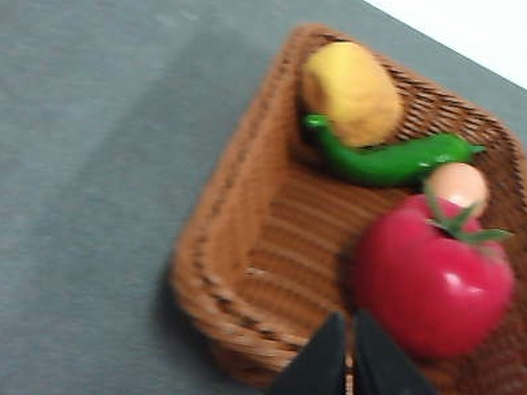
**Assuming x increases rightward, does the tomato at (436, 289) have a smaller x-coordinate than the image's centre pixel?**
No.

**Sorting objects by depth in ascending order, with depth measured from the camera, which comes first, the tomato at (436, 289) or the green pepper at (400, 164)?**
The tomato.

